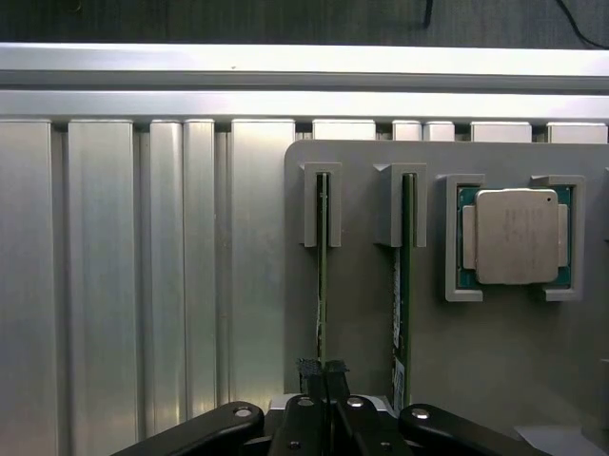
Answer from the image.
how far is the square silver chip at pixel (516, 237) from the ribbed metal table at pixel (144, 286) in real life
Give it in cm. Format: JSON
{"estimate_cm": 17.7}

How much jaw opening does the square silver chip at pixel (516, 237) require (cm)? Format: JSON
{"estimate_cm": 3.9}

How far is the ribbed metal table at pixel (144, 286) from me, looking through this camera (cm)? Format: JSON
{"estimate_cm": 18.6}

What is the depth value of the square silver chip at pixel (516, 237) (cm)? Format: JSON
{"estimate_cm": 16.7}

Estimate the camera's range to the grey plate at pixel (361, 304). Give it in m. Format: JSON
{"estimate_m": 0.178}

